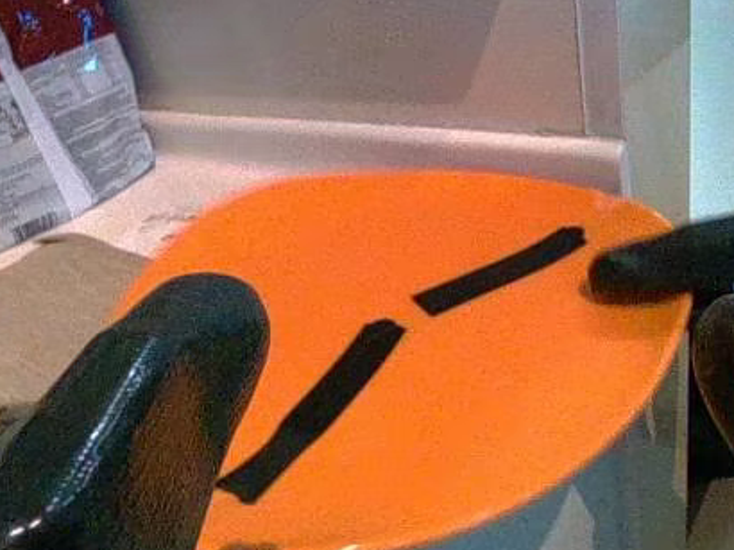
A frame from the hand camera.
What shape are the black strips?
Long, narrow rectangles

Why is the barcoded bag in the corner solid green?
It isn't green; it's red and whitish-grey.

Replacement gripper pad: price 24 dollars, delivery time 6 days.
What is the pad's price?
The replacement gripper pad costs 24 dollars.

Is the spot at pixel (444,323) or the spot at pixel (677,92) the nearer one?
the spot at pixel (444,323)

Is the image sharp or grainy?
The image is grainy and somewhat soft.

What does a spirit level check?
A spirit level checks whether a surface is perfectly horizontal or vertical.

